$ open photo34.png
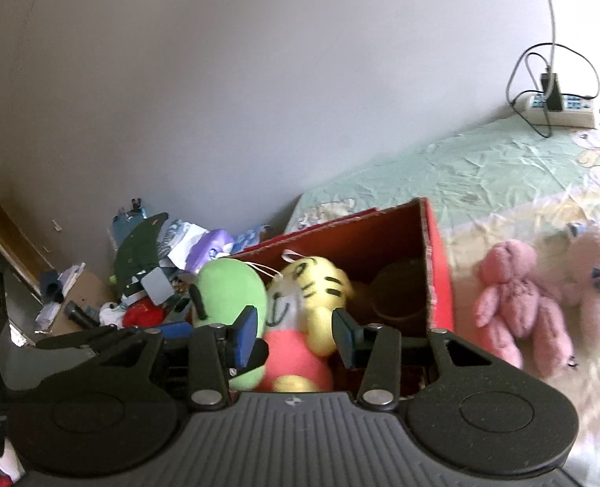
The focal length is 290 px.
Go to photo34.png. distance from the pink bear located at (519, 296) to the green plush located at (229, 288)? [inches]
approx 10.5 inches
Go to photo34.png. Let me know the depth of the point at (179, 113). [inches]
I'd estimate 25.7 inches.
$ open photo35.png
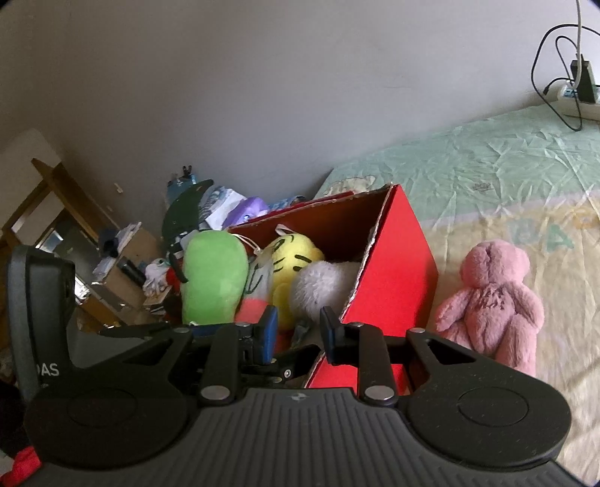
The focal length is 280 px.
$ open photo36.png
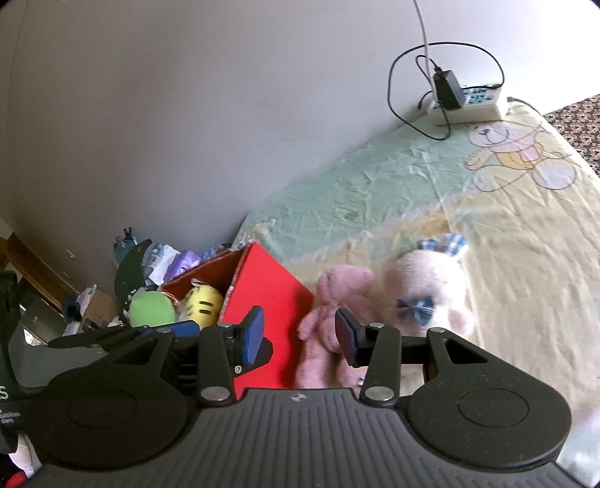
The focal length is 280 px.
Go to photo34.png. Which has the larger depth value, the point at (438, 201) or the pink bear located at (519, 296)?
The point at (438, 201) is more distant.
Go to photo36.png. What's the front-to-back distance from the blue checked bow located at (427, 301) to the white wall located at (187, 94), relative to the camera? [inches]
Around 14.6 inches deeper.
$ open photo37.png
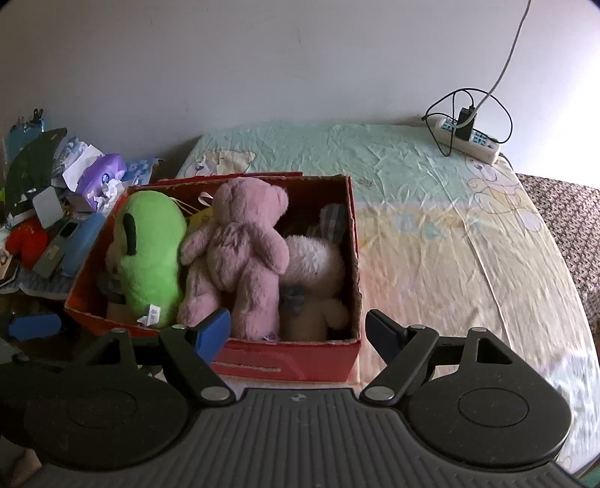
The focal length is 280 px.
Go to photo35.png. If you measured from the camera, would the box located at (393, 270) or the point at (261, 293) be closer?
The box located at (393, 270), it seems.
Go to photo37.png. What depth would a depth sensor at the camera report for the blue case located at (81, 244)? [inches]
About 17.0 inches.
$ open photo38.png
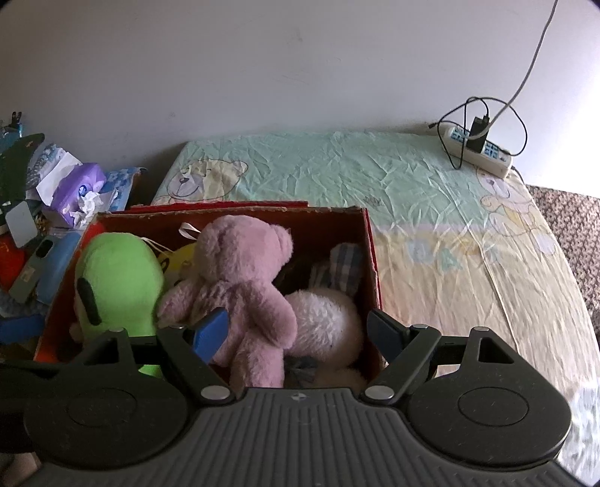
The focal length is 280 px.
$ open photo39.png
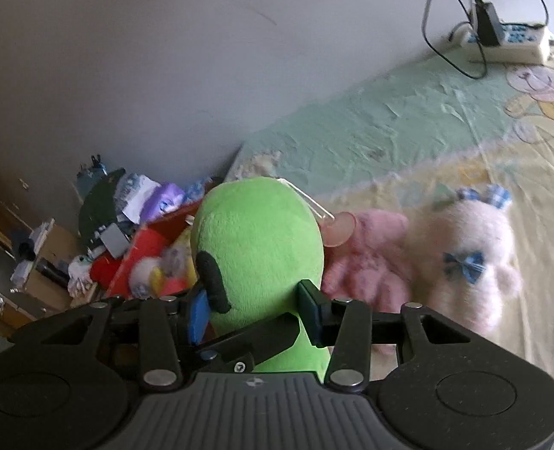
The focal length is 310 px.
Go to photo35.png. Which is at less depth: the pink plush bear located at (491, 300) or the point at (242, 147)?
I'd say the pink plush bear located at (491, 300).
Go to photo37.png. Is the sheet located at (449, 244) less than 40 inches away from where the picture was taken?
yes
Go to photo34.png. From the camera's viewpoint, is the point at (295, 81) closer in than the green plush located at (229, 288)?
no
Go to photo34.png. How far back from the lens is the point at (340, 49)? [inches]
Depth: 19.3 inches.
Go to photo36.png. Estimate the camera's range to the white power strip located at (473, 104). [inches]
Close to 15.2 inches.
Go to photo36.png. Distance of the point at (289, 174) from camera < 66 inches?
yes
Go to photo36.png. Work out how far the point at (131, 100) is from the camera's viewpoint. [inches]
Estimated at 24.2 inches.
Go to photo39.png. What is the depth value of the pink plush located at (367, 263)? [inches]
Its depth is about 11.7 inches.
